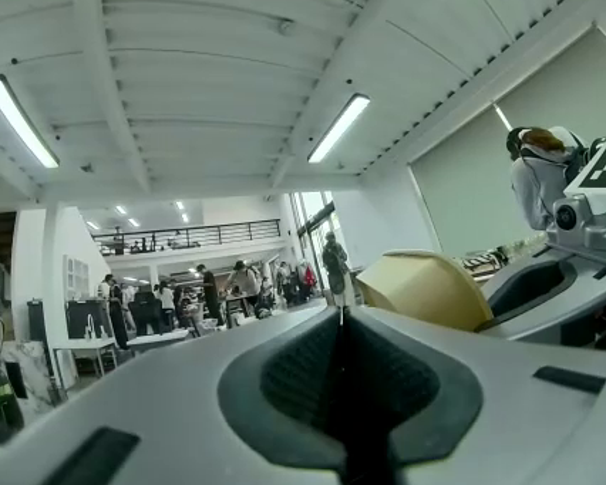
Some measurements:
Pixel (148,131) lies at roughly 2.1 m from the camera.
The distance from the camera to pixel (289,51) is 1.5 m.
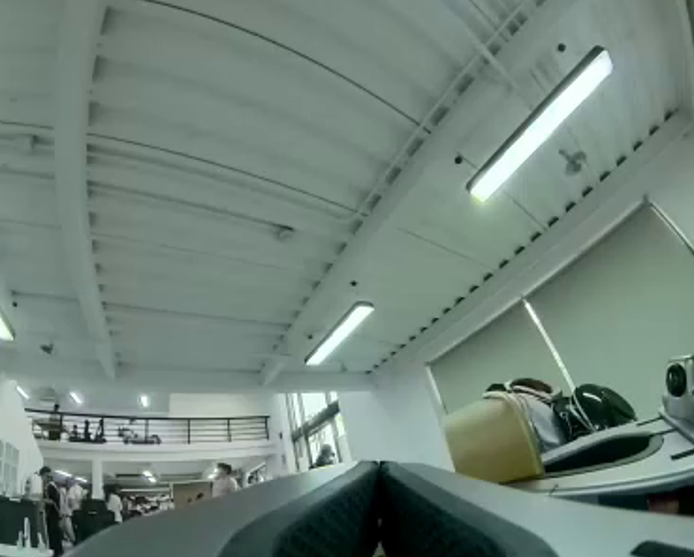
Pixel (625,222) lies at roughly 2.5 m from the camera.
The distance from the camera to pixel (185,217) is 2.0 m.
